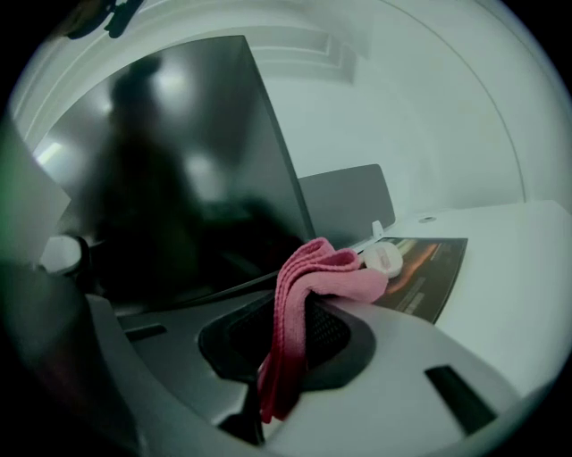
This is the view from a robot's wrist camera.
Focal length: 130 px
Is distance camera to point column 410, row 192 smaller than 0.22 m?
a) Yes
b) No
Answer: b
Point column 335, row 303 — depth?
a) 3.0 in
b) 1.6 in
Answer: a
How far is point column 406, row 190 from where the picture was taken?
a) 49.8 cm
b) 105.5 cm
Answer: a
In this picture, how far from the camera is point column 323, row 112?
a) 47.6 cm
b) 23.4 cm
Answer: a
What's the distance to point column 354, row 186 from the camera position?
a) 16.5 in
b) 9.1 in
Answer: a
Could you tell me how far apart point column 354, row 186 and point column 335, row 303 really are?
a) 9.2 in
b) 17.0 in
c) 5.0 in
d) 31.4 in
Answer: b
